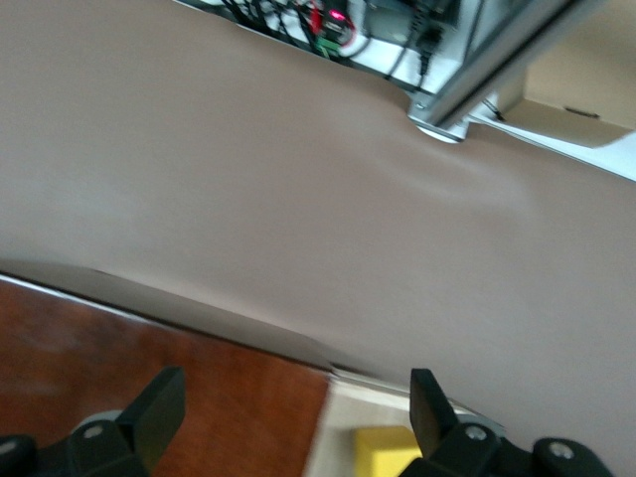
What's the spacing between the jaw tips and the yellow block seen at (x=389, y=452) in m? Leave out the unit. 0.291
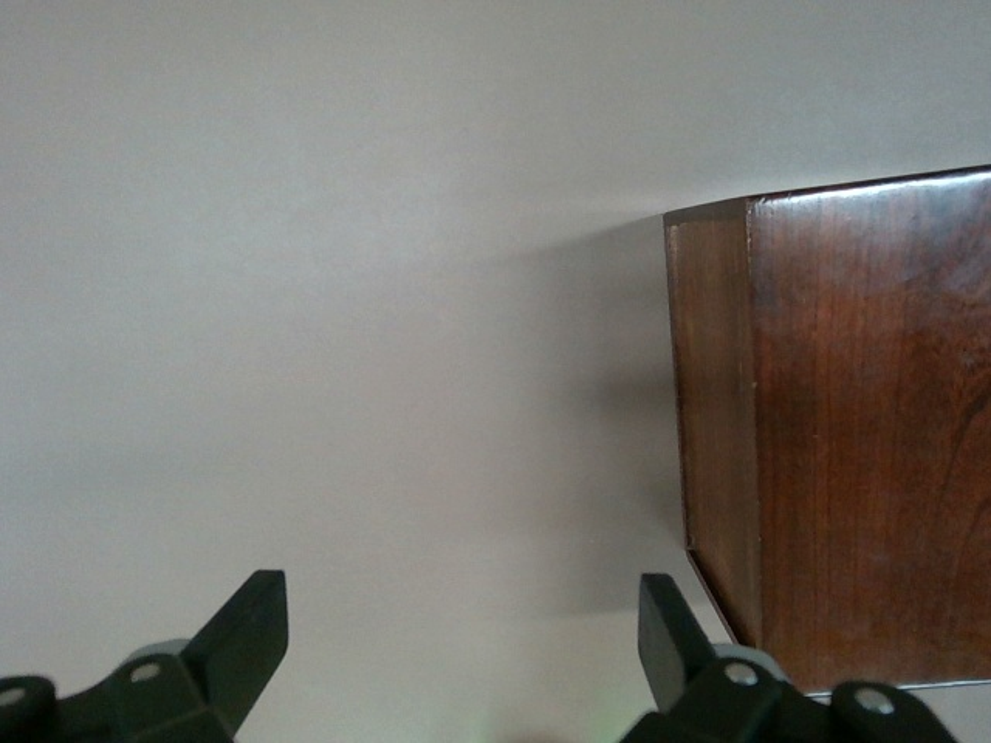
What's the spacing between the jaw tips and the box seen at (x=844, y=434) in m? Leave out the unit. 0.311
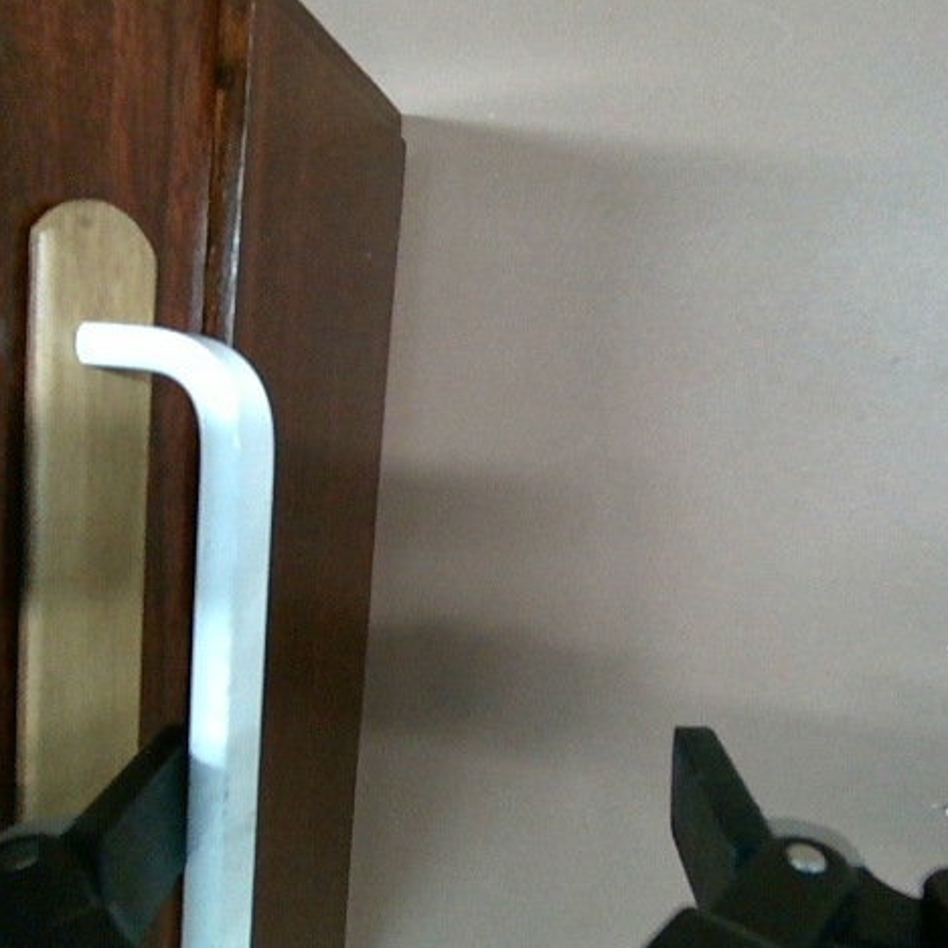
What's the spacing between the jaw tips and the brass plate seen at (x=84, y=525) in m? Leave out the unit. 0.085
